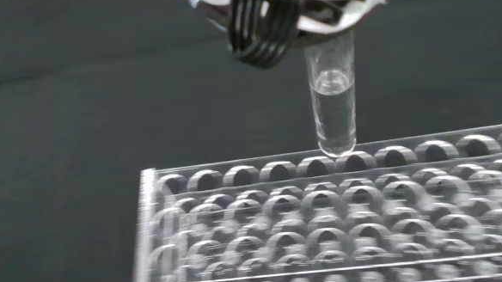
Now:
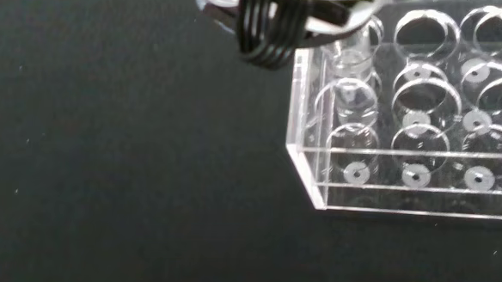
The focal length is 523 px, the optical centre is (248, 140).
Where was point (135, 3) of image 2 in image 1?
[54, 197]
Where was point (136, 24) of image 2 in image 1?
[55, 211]
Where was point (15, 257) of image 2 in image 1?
out of view
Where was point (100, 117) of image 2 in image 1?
[31, 279]
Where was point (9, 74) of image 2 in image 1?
out of view
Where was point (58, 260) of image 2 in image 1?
out of view
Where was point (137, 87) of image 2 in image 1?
[57, 255]
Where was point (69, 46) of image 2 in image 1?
[7, 231]
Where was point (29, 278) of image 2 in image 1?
out of view
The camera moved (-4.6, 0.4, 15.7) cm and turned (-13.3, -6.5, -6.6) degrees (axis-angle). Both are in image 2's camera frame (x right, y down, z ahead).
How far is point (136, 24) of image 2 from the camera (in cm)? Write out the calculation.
In image 1: (55, 211)
Lens distortion: small
Without the rotation = (55, 211) rotated by (13.3, 6.5, 6.6) degrees = (120, 70)
Parallax in y = 70 - 24 = 46 px
Pixels from centre = 70 - 140 = -70 px
Depth = (focal length * move down - pixels from centre * move ahead) / parallax = (523 * 0.4 - (-70) * 15.7) / 46 = (209.2 - (-1099)) / 46 = 1308.2 / 46 = 28.4 cm
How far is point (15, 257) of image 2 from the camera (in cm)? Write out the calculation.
In image 1: out of view, so can't triangulate
Depth by eye ~ 25.5 cm
